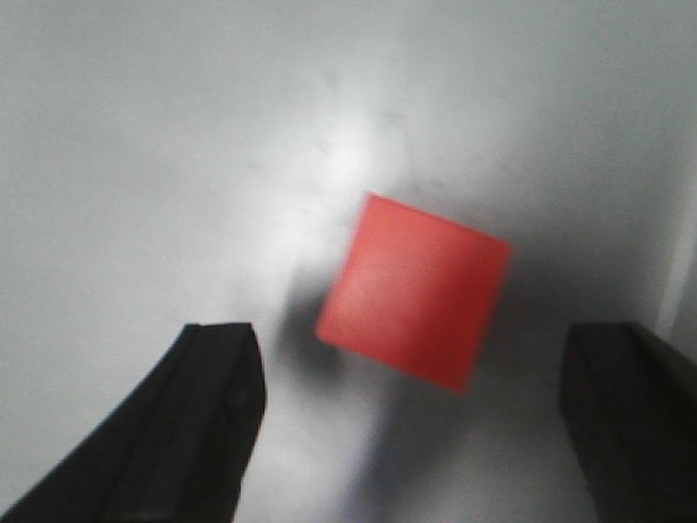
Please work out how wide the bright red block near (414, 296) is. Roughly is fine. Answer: 3 cm or so.
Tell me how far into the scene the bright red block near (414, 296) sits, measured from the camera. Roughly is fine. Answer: Maybe 14 cm.
